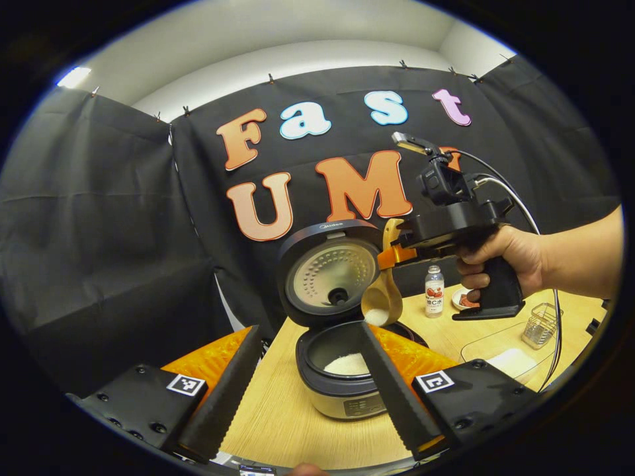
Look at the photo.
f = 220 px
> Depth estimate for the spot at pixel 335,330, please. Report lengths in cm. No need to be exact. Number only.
40
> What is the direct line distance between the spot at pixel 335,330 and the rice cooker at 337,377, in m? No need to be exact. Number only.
0.16
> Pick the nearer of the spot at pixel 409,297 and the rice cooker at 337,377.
rice cooker at 337,377
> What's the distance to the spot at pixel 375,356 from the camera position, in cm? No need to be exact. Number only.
10
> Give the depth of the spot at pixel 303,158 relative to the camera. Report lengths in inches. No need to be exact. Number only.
32
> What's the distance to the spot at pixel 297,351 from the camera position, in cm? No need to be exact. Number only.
34
